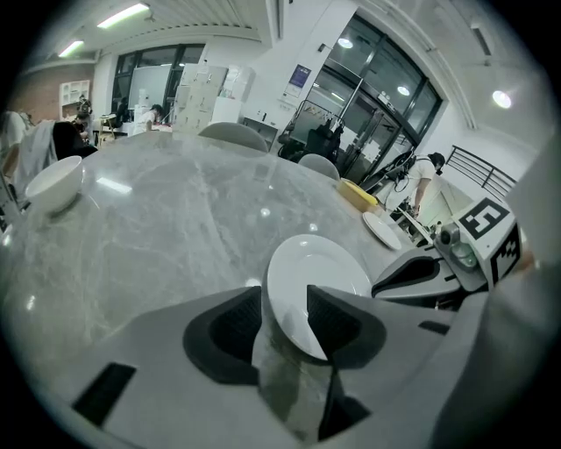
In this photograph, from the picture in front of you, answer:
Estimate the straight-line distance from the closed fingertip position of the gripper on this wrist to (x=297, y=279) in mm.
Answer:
31

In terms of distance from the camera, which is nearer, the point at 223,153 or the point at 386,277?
the point at 386,277

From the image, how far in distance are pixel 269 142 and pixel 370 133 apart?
2.644 meters

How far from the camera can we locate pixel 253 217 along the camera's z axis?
0.629 ft

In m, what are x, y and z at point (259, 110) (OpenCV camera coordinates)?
(-0.491, -2.316, 2.206)

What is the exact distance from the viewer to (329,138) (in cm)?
216.9

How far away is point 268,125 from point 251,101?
68.0cm

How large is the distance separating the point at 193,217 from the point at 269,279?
119mm

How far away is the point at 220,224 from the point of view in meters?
0.156

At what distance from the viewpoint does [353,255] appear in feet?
0.724

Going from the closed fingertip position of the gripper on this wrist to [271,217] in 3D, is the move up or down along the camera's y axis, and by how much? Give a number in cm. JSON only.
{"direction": "up", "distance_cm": 6.1}

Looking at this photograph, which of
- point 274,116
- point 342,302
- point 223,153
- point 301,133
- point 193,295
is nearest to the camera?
point 342,302

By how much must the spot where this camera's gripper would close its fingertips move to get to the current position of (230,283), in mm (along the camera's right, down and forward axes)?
(-57, 4, 3)

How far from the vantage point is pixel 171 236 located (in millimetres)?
117

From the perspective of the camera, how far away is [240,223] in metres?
0.173

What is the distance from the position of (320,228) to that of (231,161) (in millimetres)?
267

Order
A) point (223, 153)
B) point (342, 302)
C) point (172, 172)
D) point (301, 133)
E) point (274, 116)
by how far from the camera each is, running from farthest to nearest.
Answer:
point (301, 133) → point (274, 116) → point (223, 153) → point (172, 172) → point (342, 302)

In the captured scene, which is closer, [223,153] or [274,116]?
[223,153]

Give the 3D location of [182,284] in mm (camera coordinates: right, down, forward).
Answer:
(-88, 54, 92)

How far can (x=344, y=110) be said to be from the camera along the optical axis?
238.4 centimetres

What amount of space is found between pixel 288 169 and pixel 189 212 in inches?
13.84

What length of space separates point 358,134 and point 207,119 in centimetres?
346.4

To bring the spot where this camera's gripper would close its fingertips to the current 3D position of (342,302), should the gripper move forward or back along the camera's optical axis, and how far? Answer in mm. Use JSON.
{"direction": "back", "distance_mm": 46}

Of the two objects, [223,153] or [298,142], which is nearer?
[223,153]

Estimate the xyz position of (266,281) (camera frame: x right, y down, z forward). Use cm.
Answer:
(-1.7, 6.1, 12.8)

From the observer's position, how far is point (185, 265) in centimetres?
10.5

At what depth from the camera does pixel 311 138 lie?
2.045 meters
